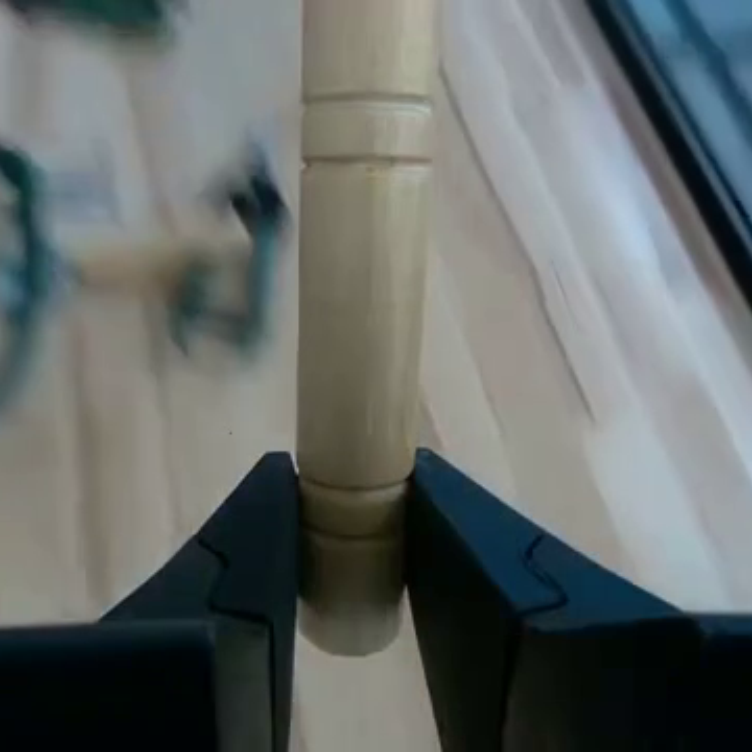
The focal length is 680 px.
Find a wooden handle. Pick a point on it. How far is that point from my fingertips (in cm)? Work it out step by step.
Where the fingertips would meet: at (361, 486), depth ≈ 10.9 cm
Wooden handle: at (370, 51), depth ≈ 7.8 cm
Forward = object depth - fingertip depth = 7.8 - 10.9 = -3.1 cm
Right of the fingertips ≈ -0.2 cm
Down from the fingertips ≈ -5.5 cm
Total distance = √(forward² + right² + down²) = √((-3.1)² + (-0.2)² + (-5.5)²) = 6.3 cm
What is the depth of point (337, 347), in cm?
8.7
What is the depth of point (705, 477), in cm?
36.9
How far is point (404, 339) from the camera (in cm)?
8.8
